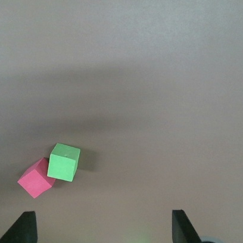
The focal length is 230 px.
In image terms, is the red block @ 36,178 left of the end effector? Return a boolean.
true
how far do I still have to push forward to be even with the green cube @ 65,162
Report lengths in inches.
13.9 inches
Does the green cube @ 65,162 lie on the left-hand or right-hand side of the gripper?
left
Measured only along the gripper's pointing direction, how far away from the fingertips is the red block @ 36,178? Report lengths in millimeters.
366 millimeters
